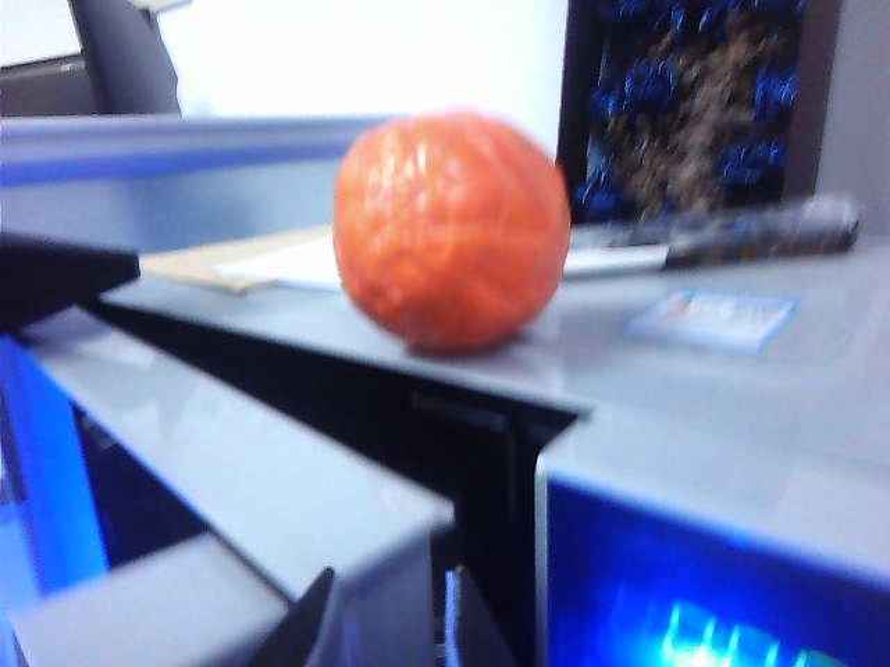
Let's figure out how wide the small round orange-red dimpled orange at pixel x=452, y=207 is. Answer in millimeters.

63 mm

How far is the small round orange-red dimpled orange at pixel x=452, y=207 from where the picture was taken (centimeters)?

15.3 cm

